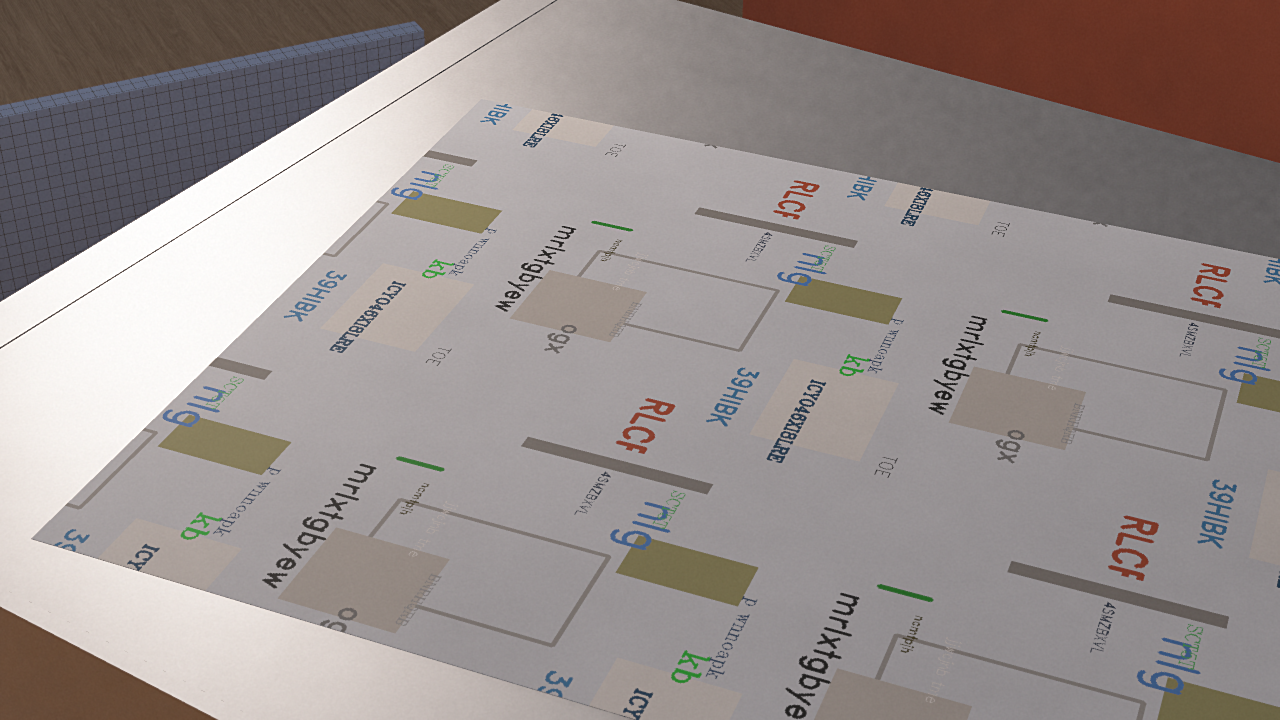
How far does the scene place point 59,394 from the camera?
1.419 ft

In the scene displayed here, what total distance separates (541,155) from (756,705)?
213 mm

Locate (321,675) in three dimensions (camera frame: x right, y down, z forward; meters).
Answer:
(-0.060, 0.059, 0.361)

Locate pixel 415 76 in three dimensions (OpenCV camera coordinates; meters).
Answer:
(-0.065, -0.083, 0.562)

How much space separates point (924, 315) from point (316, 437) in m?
0.148

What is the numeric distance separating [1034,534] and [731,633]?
7.0 cm

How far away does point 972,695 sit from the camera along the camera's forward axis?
358mm

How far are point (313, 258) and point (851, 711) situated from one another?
196 mm

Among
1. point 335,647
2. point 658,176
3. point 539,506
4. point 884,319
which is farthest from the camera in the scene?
point 658,176

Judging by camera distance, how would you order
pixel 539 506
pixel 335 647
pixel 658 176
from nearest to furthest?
pixel 335 647 → pixel 539 506 → pixel 658 176

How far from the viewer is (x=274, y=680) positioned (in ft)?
1.179

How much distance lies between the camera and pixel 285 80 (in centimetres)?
152.2

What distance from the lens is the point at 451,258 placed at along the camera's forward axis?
0.481m

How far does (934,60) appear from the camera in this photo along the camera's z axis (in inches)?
48.17

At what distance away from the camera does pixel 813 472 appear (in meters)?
0.412

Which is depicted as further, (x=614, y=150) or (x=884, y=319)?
(x=614, y=150)

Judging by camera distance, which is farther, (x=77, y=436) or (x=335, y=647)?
(x=77, y=436)

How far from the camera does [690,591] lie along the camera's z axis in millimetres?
381

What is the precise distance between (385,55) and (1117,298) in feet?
3.782

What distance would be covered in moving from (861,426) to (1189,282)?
106 millimetres

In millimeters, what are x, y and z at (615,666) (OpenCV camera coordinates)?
(-5, 58, 363)

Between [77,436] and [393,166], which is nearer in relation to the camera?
[77,436]

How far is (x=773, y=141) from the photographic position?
21.00 inches
